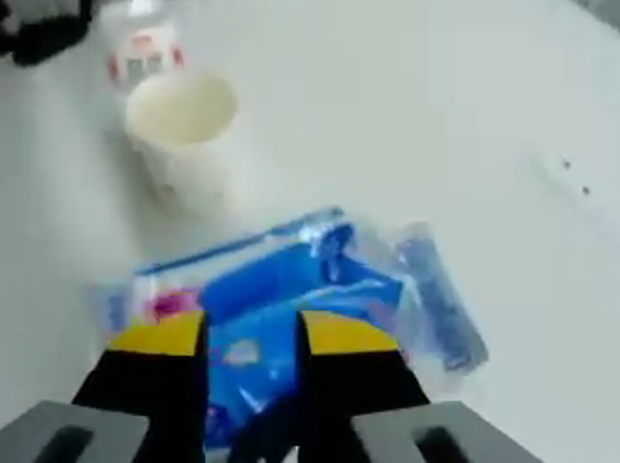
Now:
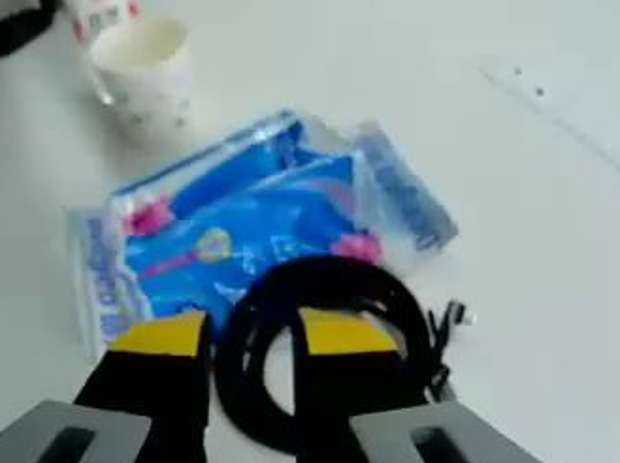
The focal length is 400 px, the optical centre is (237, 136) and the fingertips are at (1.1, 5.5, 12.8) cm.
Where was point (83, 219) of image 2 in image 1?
[104, 296]
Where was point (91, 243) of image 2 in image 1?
[110, 324]
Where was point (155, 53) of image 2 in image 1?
[200, 130]
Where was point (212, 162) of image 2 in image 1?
[250, 255]
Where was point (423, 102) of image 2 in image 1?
[472, 194]
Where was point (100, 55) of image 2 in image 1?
[138, 116]
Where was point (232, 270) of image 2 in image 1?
[260, 377]
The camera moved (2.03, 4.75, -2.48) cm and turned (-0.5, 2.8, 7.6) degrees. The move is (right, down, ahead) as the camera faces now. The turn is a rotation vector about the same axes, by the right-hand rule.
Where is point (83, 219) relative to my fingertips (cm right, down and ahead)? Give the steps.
Match in image 1: (104, 296)
Lens distortion: too large to triangulate
Depth: about 22.3 cm
Right of the camera: about -9.2 cm
Down from the camera: about 5.0 cm
Offset = (right, down, depth) - fingertips = (-9.2, 5.0, 22.3) - (1.1, 5.5, 12.8) = (-10.3, -0.5, 9.5) cm
Between the fingers? no
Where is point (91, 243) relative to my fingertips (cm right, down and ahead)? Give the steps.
Match in image 1: (110, 324)
Lens distortion: too large to triangulate
Depth: about 21.2 cm
Right of the camera: about -8.4 cm
Down from the camera: about 6.1 cm
Offset = (right, down, depth) - fingertips = (-8.4, 6.1, 21.2) - (1.1, 5.5, 12.8) = (-9.5, 0.6, 8.4) cm
Between the fingers? no
